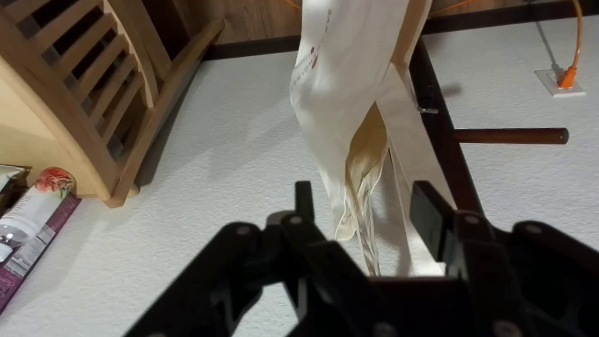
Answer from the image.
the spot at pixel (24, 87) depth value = 48cm.
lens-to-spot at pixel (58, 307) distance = 63cm.
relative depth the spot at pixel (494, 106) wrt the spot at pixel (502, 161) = 13cm.
